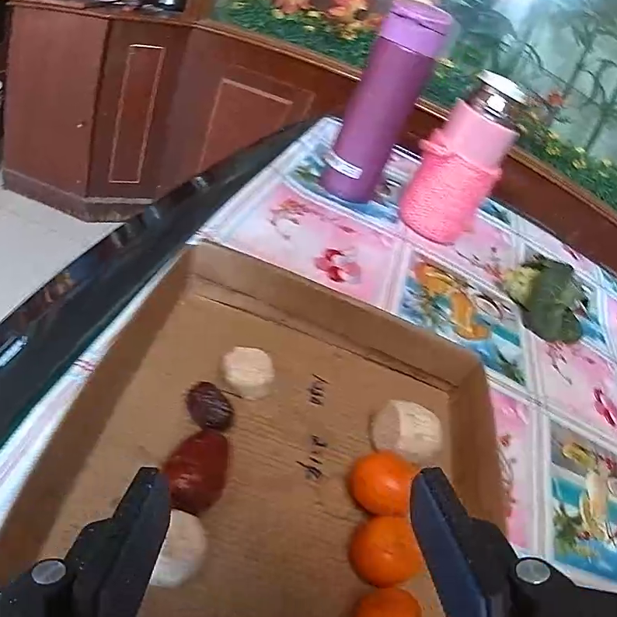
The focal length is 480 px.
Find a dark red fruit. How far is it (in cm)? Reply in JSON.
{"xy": [196, 470], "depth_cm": 19.6}
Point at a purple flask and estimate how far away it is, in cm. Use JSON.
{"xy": [408, 46], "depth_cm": 36.5}
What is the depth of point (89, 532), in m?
0.08
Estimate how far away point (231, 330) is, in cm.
29.3
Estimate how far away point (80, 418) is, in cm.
19.1
